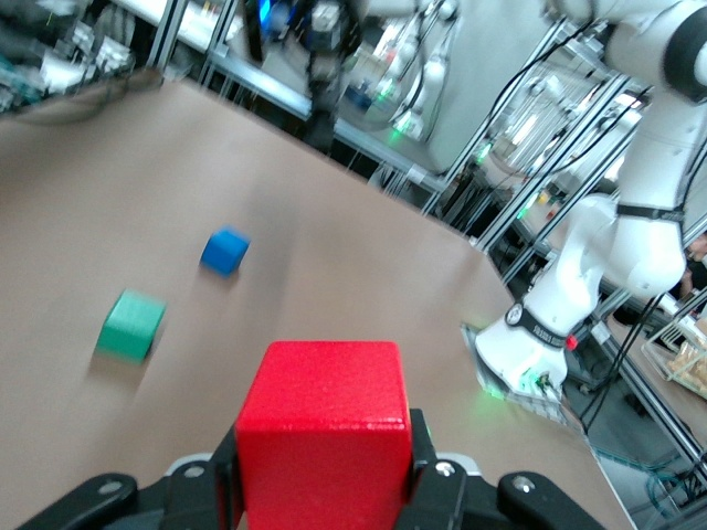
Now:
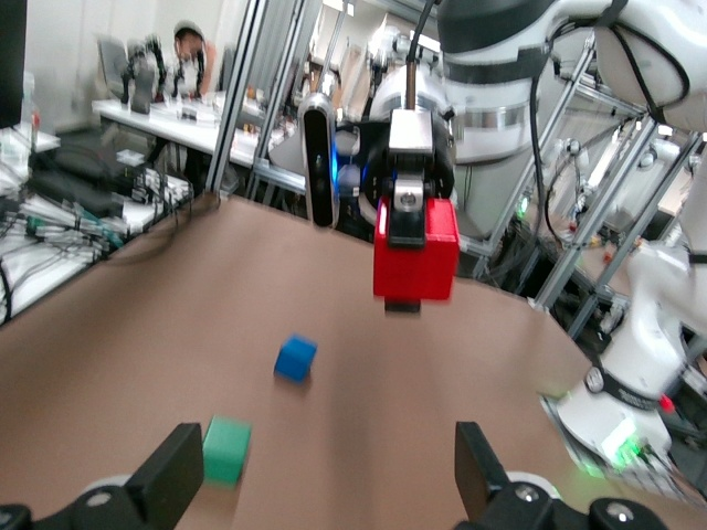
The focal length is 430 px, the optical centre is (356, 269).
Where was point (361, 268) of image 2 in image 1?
[310, 178]
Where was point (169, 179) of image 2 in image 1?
[105, 42]
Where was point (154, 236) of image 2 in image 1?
[78, 101]
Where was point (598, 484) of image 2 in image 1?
[497, 404]
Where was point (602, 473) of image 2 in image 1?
[503, 395]
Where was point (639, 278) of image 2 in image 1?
[573, 224]
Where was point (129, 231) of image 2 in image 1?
[48, 89]
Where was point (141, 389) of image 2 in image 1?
[46, 255]
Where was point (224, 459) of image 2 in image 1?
[131, 333]
